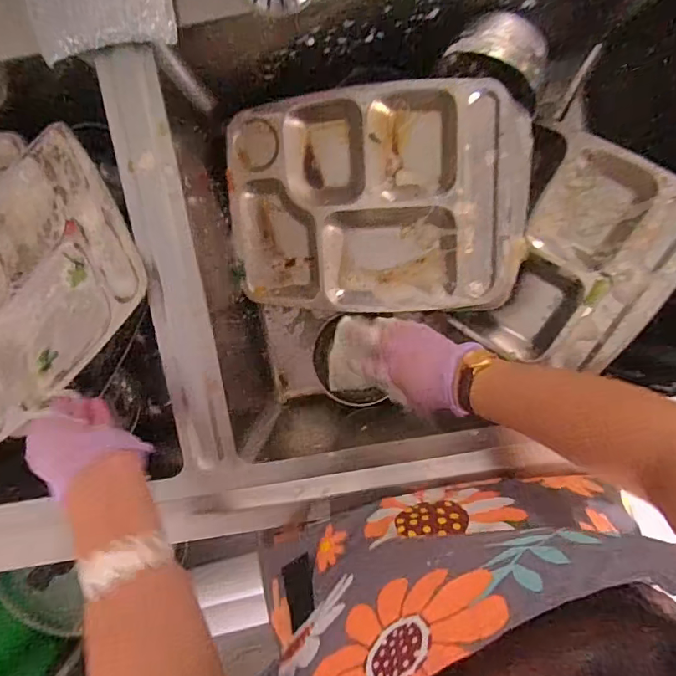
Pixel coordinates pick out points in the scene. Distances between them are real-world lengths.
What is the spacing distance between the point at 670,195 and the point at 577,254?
0.322ft

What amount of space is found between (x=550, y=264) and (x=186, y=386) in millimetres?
411

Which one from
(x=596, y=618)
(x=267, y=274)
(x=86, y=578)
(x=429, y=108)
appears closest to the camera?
(x=596, y=618)

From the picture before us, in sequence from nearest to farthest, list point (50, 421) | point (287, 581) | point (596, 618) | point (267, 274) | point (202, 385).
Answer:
point (596, 618), point (50, 421), point (287, 581), point (202, 385), point (267, 274)

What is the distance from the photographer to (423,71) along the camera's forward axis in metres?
0.557

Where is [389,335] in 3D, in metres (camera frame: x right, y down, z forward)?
(0.056, -0.002, 0.535)

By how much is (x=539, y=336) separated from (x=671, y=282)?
0.137 meters

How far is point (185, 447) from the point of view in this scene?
47.7 centimetres

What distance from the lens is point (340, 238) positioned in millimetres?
607

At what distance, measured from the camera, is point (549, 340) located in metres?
0.552

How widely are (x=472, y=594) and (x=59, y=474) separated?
12.35 inches

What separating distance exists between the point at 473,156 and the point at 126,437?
0.435 m

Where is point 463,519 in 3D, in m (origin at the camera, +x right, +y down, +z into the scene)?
(0.097, 0.139, 0.374)

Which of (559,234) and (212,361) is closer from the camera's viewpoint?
(212,361)

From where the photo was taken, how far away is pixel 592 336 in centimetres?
52.2

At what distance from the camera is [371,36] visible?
0.509 meters

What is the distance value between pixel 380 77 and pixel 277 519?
500 millimetres

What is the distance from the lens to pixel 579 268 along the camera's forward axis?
532mm

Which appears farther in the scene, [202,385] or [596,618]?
[202,385]

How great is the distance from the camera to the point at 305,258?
2.096ft

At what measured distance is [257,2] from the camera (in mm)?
419

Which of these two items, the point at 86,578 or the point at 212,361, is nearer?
the point at 86,578

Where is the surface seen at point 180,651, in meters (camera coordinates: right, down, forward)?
(-0.102, 0.203, 0.316)
